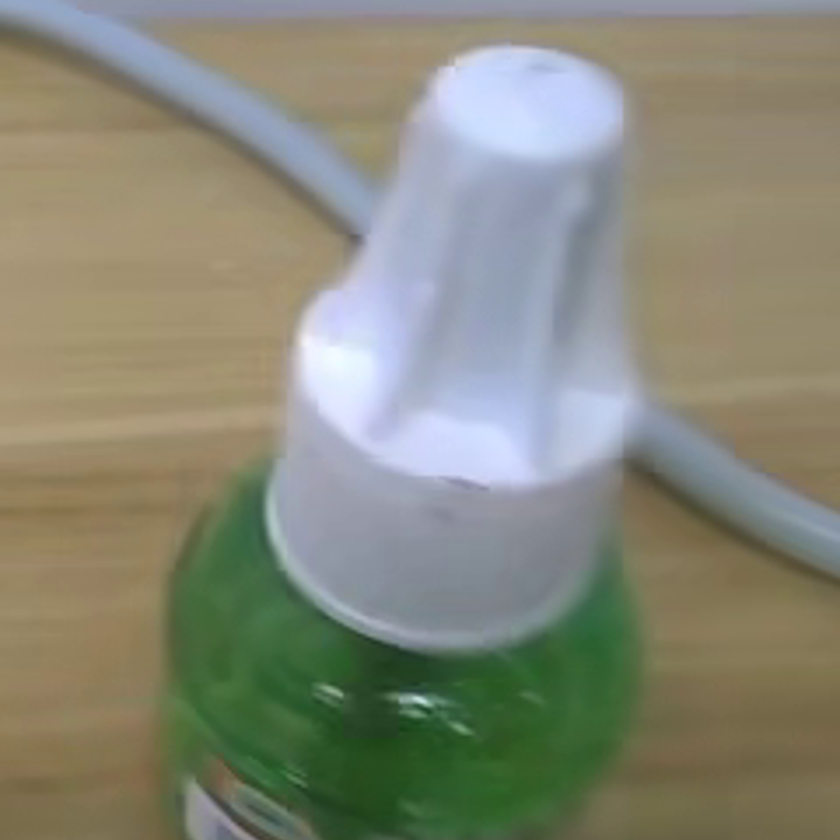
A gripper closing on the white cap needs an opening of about 2.3 cm.
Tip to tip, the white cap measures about 4.1 cm.
